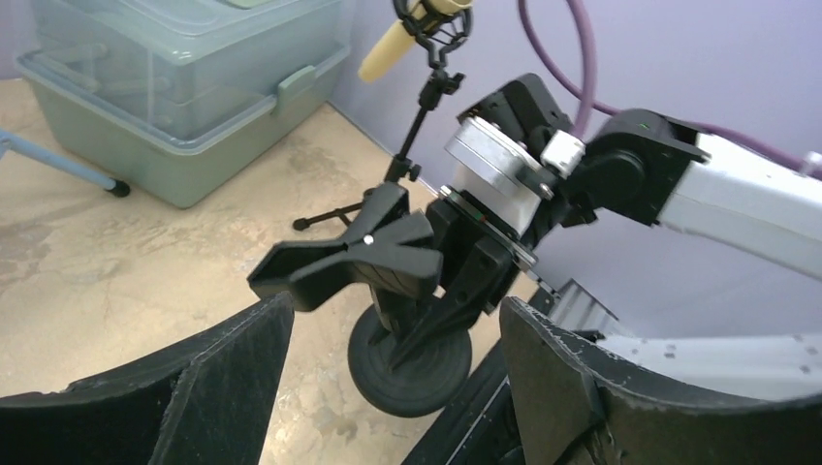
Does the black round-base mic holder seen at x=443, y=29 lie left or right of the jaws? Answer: The answer is right.
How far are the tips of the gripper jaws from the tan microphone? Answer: 410 millimetres in a straight line.
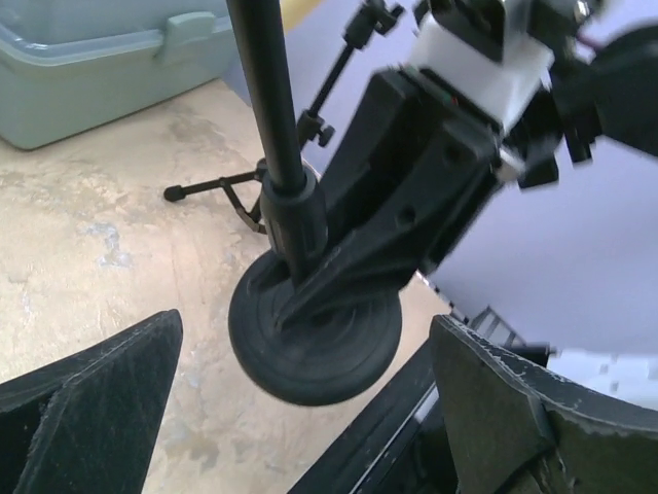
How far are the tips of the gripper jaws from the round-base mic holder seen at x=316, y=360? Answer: 108 millimetres in a straight line.
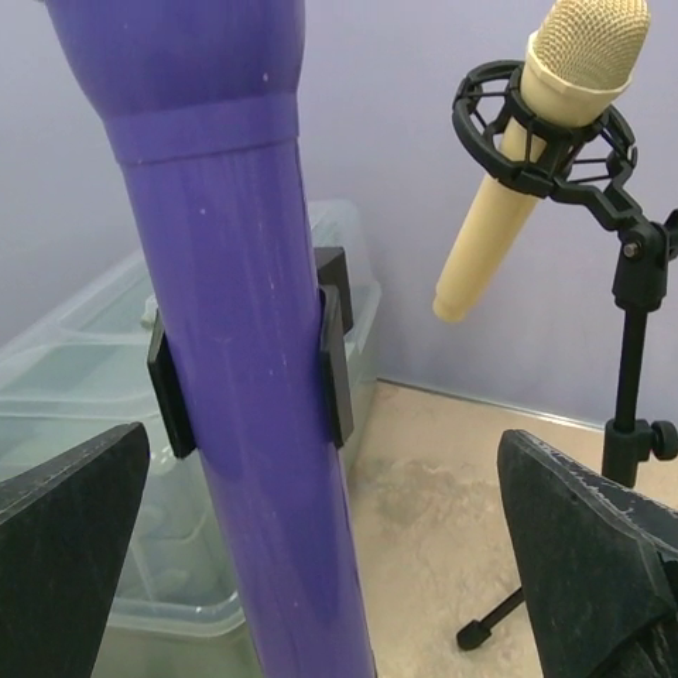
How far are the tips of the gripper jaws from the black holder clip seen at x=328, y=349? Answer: 29 millimetres in a straight line.
